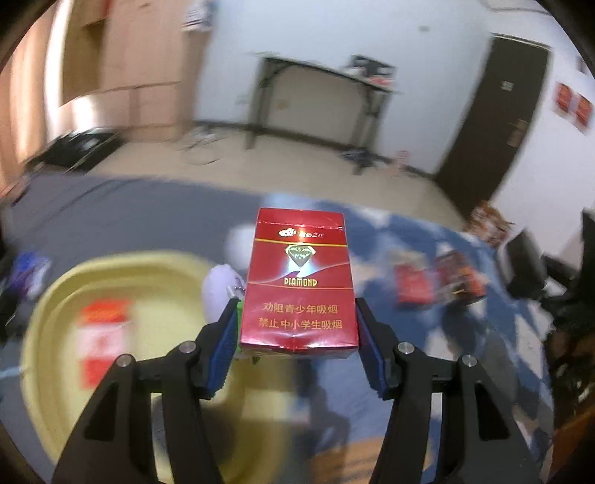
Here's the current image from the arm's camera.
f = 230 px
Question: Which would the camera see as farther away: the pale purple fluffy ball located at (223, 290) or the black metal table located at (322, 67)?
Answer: The black metal table

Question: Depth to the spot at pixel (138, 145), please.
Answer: 48.7 in

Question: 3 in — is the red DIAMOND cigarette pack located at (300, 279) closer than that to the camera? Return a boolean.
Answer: False

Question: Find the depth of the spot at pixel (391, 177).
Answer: 66.4 in

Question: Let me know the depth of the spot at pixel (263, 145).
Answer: 59.9 in

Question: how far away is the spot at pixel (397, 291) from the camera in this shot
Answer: 10.8 in

